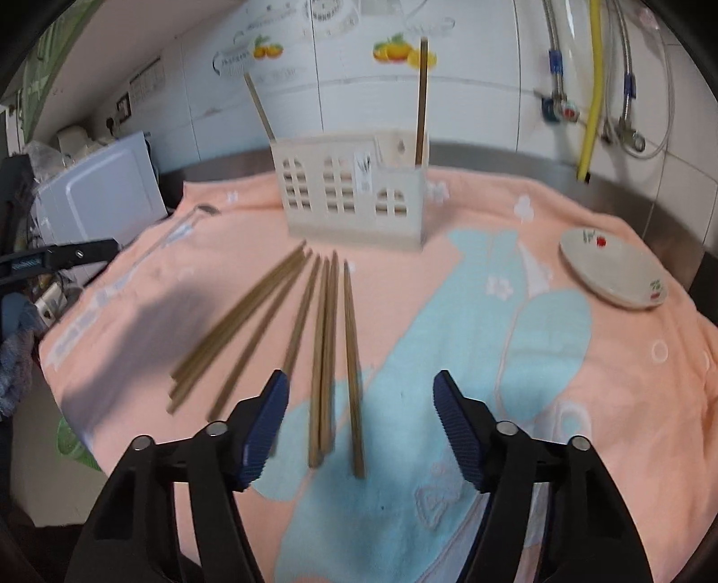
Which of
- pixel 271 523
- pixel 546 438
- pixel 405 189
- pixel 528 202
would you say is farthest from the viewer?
pixel 528 202

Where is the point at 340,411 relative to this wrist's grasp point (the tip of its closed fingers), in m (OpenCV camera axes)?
(-0.014, 0.038, 0.056)

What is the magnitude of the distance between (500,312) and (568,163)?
0.33 metres

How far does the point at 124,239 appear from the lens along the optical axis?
17.69 inches

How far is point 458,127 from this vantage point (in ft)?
1.15

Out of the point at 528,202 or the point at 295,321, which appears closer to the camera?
the point at 295,321

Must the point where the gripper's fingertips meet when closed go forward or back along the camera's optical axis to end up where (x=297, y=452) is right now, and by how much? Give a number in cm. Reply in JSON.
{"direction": "forward", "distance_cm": 3.2}

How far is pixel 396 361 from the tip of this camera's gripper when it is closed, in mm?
90

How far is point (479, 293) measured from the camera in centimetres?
26.8

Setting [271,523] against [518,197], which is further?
[518,197]

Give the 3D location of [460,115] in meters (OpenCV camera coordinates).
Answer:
(0.160, -0.298, 0.338)

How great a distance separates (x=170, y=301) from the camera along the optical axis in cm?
29.6

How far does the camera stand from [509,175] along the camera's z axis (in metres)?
0.35

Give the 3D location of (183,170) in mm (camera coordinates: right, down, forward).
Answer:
(-432, -333, 521)

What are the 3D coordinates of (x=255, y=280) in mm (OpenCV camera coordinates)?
(-122, -29, 310)

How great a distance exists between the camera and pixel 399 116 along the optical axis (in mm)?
369

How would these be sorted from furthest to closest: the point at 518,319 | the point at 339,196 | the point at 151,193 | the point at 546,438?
the point at 151,193
the point at 339,196
the point at 518,319
the point at 546,438

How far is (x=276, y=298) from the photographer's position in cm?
28.1

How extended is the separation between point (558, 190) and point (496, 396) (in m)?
0.37

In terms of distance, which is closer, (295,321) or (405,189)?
(295,321)

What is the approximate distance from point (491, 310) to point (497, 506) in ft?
0.75

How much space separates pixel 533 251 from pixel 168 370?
18.12 inches

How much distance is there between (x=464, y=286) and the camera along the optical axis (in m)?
0.28

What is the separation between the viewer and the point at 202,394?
19.6 centimetres

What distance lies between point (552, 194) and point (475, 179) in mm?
131

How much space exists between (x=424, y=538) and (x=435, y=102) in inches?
20.06

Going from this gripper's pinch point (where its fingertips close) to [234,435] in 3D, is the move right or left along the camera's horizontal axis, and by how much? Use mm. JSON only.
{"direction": "left", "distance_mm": 37}
